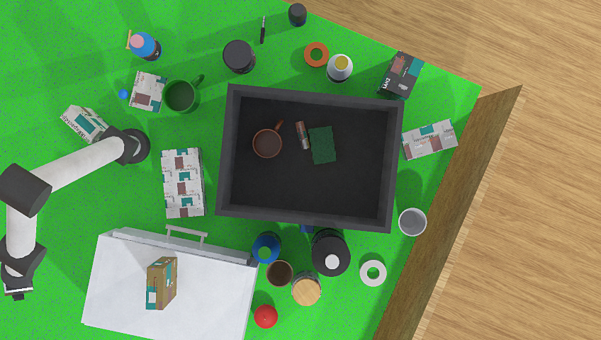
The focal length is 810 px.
1. Give me the depth of the box @ (85,122). [feet]
around 6.1 feet
2. Give me the depth of the battery @ (302,135). [feet]
around 6.6 feet
3. Give me the depth of the bottle @ (339,69). [feet]
around 5.9 feet
4. Give me the depth of the surface at (514,144). [feet]
around 9.1 feet
5. Give me the depth of the surface at (8,178). [feet]
around 4.5 feet
6. Give me the depth of the surface at (439,204). [feet]
around 7.3 feet
7. How far from the camera would you say the surface at (412,63) is (feet)?
around 6.1 feet
